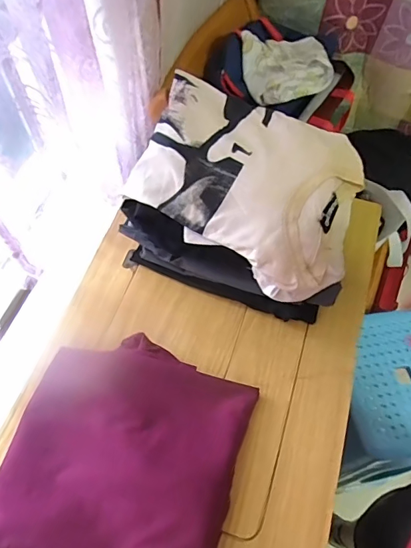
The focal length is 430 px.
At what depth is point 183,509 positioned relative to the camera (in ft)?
1.589

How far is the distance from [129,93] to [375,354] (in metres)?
0.682

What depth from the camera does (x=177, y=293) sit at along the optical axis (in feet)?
2.170

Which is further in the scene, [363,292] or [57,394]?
[363,292]

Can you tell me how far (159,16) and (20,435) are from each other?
64.7cm

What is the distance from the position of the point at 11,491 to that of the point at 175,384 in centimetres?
22.4

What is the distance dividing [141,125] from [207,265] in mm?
350

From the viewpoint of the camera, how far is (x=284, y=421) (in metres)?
0.556

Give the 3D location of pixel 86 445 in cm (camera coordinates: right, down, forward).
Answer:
(-14.6, 21.0, 52.2)

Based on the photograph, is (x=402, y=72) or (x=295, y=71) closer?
(x=295, y=71)

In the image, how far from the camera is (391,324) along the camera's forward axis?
928mm

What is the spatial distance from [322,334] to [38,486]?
1.378 ft

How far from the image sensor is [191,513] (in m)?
0.484

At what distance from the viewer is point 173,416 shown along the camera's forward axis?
0.527 metres

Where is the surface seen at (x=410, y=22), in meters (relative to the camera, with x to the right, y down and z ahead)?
(0.434, -0.531, 0.906)

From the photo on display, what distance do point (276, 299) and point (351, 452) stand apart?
42.4 centimetres

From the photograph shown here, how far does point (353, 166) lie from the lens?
2.075 feet

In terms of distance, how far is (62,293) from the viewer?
696 millimetres

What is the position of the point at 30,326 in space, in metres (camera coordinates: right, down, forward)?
(-0.270, 0.081, 0.661)

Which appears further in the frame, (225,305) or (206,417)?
(225,305)

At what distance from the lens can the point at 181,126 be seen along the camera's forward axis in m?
0.613

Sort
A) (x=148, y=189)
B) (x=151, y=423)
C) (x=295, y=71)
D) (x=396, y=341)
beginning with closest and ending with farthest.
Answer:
1. (x=151, y=423)
2. (x=148, y=189)
3. (x=295, y=71)
4. (x=396, y=341)

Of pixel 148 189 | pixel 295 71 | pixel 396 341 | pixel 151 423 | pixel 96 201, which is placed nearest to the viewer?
pixel 151 423
